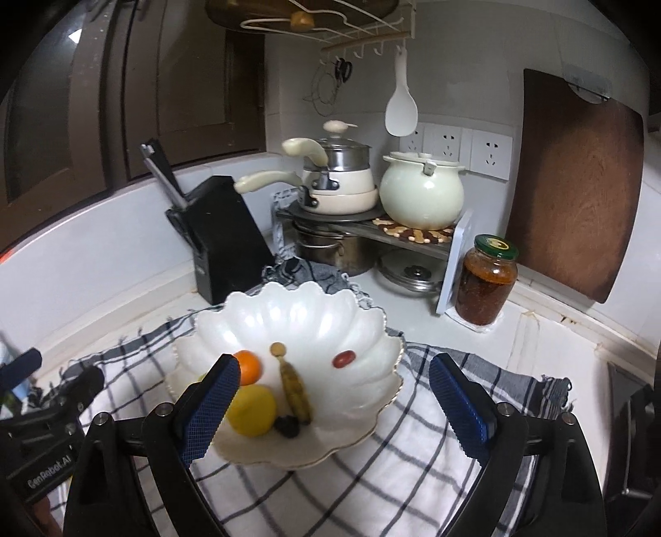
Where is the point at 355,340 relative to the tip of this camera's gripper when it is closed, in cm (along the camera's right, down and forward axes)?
(2.9, 4.2, 22.4)

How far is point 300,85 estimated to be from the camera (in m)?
0.48

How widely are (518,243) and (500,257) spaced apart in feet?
0.41

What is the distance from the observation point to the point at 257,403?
9.16 inches

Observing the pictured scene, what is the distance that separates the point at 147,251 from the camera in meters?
0.41

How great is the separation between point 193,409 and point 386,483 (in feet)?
0.78

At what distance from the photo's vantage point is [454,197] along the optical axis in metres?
0.38

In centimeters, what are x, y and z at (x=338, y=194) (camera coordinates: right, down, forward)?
(0.8, -16.9, 46.3)

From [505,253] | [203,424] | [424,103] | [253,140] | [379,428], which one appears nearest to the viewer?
[203,424]

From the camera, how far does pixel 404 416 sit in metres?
0.27

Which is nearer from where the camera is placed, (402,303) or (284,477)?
(284,477)

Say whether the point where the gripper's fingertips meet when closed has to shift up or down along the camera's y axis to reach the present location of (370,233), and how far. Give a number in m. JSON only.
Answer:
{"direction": "up", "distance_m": 0.124}

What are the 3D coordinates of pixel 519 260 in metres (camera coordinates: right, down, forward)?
(0.368, -0.048, 0.407)

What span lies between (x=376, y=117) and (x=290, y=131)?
212 millimetres

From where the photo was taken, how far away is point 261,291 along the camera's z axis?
1.277 feet

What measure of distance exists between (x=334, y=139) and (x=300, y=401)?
1.505 feet

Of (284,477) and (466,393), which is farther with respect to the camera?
(284,477)

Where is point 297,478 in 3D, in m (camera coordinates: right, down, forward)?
(-0.039, 0.204, 0.208)

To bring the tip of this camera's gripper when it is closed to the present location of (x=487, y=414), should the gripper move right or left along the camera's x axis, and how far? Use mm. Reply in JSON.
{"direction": "right", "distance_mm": 48}

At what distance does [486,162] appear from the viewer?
15.67 inches

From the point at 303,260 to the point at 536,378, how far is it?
0.49m

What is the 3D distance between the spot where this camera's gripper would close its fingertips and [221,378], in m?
0.06

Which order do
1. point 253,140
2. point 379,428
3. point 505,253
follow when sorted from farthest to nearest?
point 253,140
point 505,253
point 379,428

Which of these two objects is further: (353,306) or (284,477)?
(353,306)

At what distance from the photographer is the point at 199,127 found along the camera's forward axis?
43.8 centimetres

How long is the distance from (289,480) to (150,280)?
458 millimetres

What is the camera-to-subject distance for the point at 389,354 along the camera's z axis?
0.973 ft
